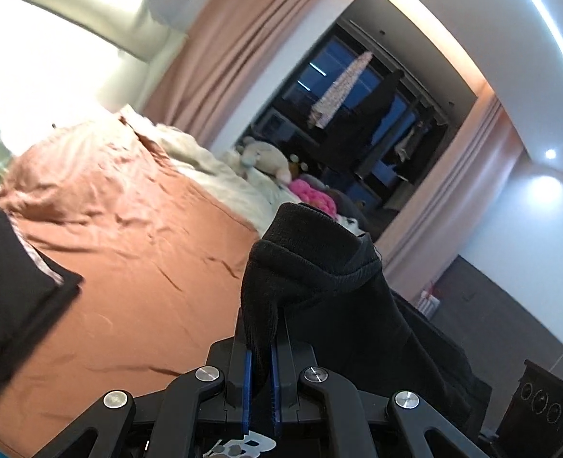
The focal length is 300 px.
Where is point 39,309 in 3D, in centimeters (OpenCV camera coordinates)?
(-34.9, 11.6, 31.5)

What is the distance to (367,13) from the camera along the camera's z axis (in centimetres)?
185.3

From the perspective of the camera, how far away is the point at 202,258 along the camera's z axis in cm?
83.1

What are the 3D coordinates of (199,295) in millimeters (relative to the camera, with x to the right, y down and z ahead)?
(-200, 162, 696)

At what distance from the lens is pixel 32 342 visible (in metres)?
0.279

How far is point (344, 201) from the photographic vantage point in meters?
2.118

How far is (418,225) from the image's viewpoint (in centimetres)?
191.4

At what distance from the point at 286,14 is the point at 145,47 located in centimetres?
84.0

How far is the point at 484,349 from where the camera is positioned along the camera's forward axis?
1.503 meters

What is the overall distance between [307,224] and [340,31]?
2.806 metres

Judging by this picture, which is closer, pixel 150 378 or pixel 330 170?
pixel 150 378

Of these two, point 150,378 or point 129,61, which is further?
point 129,61

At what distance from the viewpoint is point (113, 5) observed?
2.258ft

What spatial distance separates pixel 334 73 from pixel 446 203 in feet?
4.858

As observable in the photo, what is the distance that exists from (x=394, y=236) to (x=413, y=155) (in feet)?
2.514

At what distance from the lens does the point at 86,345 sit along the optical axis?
0.357 metres

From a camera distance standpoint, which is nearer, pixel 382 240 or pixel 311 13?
pixel 311 13

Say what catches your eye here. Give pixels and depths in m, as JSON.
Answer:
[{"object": "brown bedsheet", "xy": [141, 270], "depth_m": 0.611}]
